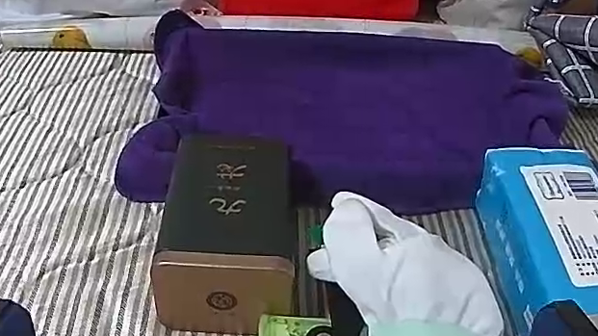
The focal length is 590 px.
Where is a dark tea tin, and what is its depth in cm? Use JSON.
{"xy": [227, 228], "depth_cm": 33.7}
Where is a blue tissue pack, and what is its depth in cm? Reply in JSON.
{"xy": [569, 238], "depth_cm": 34.4}
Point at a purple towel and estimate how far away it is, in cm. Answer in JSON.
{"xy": [352, 103], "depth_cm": 55.0}
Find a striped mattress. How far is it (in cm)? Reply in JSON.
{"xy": [64, 199], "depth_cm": 43.9}
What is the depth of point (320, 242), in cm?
41.9
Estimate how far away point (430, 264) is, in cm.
31.2
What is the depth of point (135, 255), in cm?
39.9
